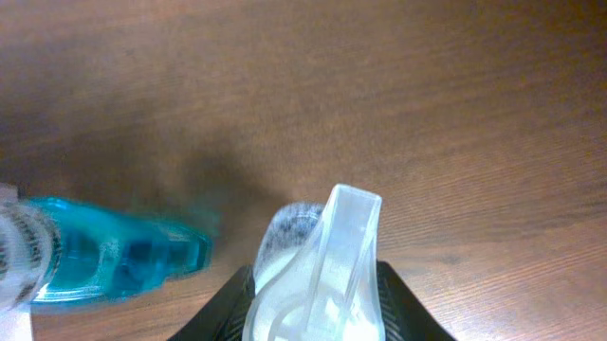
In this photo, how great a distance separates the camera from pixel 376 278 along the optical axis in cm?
8.3

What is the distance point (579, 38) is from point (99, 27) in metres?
0.46

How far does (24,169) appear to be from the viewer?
24.0cm

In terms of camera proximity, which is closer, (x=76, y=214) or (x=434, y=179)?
(x=76, y=214)

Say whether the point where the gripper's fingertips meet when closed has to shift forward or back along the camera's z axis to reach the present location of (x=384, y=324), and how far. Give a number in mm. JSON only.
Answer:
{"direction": "back", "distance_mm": 21}

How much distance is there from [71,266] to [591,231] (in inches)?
14.33

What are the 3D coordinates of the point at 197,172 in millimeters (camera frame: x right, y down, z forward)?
(-84, 3, 250)

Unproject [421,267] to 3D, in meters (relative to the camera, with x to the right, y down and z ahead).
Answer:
(0.097, 0.079, 0.245)

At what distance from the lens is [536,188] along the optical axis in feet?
0.88

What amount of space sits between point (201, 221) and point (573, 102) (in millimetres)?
357

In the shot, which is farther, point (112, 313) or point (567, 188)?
point (567, 188)

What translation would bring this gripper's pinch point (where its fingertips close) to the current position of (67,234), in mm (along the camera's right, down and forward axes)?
(-77, -13, 6)

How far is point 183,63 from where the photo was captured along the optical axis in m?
0.27

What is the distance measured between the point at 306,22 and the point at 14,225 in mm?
270

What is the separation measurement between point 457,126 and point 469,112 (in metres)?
0.02

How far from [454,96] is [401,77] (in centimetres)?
5.2

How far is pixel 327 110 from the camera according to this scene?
27.0 cm

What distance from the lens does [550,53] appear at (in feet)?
0.99

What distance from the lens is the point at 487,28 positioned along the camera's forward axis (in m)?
0.30

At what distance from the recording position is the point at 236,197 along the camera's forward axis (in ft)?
0.81

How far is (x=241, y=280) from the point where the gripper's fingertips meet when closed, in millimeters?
22

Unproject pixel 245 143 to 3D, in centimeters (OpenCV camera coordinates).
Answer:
(-4.7, -2.2, 25.8)

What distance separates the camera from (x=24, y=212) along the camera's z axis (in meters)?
0.09

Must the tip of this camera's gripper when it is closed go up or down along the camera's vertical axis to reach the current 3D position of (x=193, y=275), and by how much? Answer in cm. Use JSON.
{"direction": "down", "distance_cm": 4.5}

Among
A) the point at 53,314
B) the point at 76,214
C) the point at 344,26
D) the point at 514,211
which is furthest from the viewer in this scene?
the point at 344,26

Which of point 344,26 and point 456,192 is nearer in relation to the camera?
point 456,192

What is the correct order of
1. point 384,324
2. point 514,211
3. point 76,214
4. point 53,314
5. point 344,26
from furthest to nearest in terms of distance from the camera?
point 344,26 → point 514,211 → point 53,314 → point 76,214 → point 384,324
